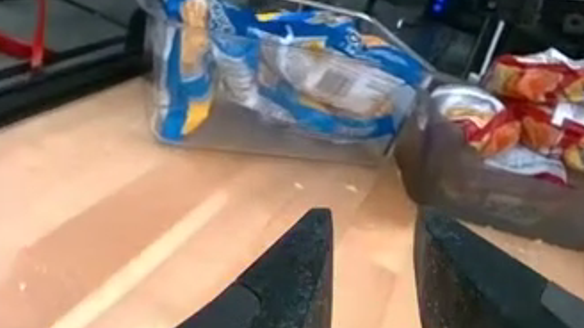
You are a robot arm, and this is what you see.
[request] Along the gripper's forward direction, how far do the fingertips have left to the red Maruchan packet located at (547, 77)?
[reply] about 369mm
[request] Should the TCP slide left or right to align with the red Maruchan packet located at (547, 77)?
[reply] right
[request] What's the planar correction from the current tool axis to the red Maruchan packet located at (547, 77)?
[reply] right 181mm, down 68mm
